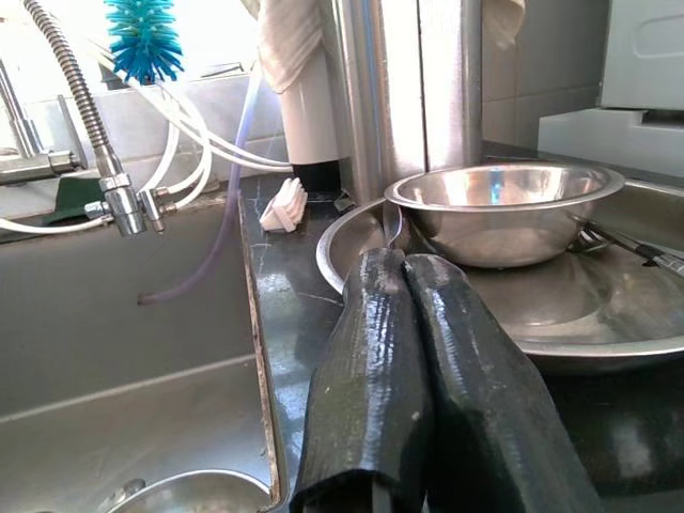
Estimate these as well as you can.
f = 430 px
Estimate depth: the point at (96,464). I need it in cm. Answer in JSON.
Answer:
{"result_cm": 45.2}
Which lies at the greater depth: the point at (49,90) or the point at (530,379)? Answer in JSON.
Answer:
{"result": "point at (49,90)"}
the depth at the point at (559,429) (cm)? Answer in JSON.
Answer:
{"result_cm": 5.8}
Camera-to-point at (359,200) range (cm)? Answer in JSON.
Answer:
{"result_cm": 34.6}
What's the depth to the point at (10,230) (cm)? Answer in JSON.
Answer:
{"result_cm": 46.8}
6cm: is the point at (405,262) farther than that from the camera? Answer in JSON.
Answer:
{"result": true}
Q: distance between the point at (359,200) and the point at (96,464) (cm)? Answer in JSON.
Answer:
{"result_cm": 39.7}
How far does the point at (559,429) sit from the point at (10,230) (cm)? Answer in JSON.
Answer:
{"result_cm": 56.8}
